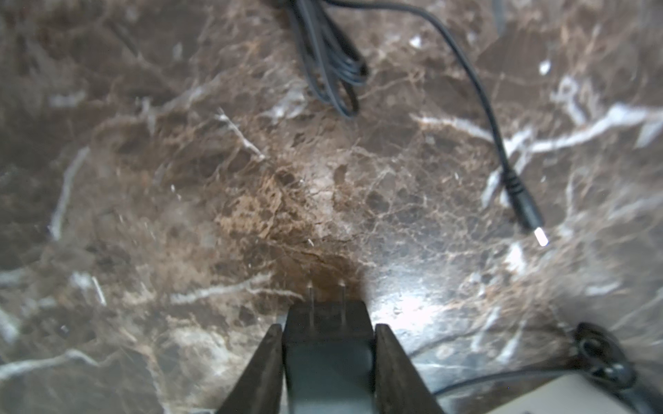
the barrel plug seen at (529, 215) depth from viewpoint:
10.2 cm
the black power adapter seen at (327, 361) depth from viewpoint:
8.1 cm
the counter seen at (180, 179) depth from viewpoint:
9.9 cm
